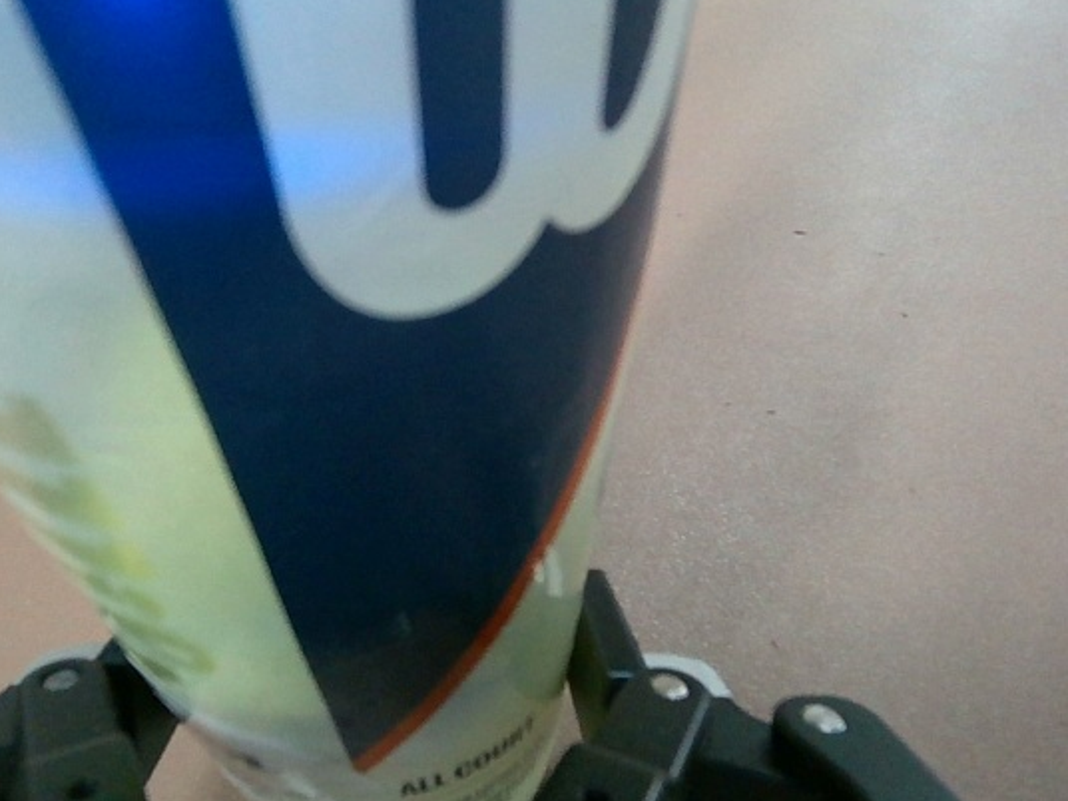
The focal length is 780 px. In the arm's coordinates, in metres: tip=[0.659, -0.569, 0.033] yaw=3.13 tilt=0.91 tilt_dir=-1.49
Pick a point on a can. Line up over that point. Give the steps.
Can: at (371, 351)
Spot straight below the gripper: (411, 692)
Offset right in the picture ≈ 0.020 m, after correcting for the viewing angle (in raw pixels, the point is left of the landing spot)
Offset up in the picture ≈ -0.036 m, after correcting for the viewing angle (in raw pixels, the point is above the landing spot)
Picture right, in the arm's axes = (cos(yaw), sin(yaw)) = (cos(3.13), sin(3.13)) = (-1.000, 0.012)
Picture up, in the arm's axes = (-sin(yaw), cos(yaw)) = (-0.012, -1.000)
Move = offset right × picture right + offset up × picture up = 0.020 × (-1.000, 0.012) + (-0.036) × (-0.012, -1.000) = (-0.020, 0.036) m
Goal = tip + move = (0.659, -0.569) + (-0.020, 0.036) = (0.639, -0.533) m
Distance to move = √((-0.020)² + 0.036²) = 0.041 m
Lined up before the move (within 0.02 m)? 0.041 ≥ 0.02, so no
